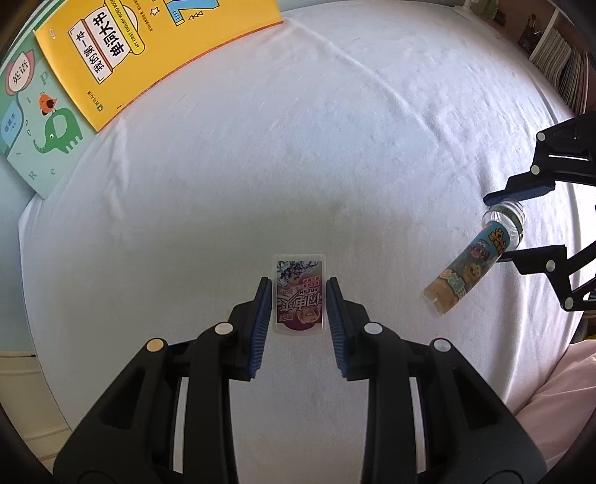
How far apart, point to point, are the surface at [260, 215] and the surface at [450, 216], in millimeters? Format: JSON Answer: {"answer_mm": 168}
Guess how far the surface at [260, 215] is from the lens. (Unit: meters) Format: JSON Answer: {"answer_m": 0.176}
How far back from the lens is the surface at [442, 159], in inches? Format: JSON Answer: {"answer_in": 7.2}
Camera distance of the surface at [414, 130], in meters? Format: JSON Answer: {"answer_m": 0.187}
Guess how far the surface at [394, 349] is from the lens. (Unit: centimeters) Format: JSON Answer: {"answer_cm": 6.5}
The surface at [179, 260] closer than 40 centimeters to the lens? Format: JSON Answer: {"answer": true}
